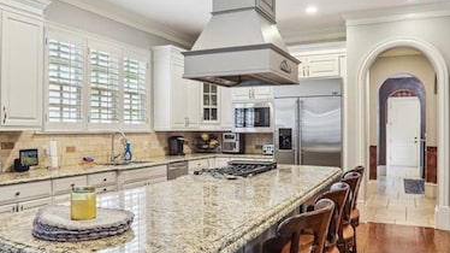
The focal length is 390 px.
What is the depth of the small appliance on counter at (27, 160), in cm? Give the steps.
Opposite edges: (13, 162), (38, 162)
Physical span ≈ 24.3 cm
Apparent span = 38 − 13 = 25 px
Distance = focal length × physical span ÷ apparent span = 390 × 24.3 ÷ 25 = 379.1 cm
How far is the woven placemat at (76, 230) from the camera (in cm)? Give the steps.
Opposite edges: (32, 222), (132, 222)
Physical span ≈ 35.2 cm
Apparent span = 132 − 32 = 100 px
Distance = focal length × physical span ÷ apparent span = 390 × 35.2 ÷ 100 = 137.3 cm
